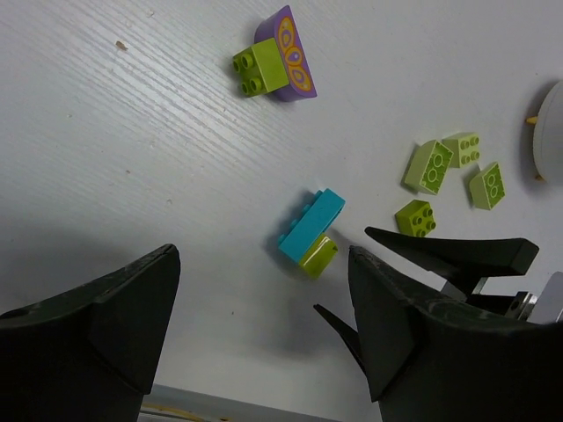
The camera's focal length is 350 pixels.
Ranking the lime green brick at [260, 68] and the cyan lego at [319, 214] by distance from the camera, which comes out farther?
The cyan lego
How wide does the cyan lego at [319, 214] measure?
Approximately 21mm
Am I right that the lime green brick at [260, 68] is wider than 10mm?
Yes
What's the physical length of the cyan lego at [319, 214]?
Approximately 62mm
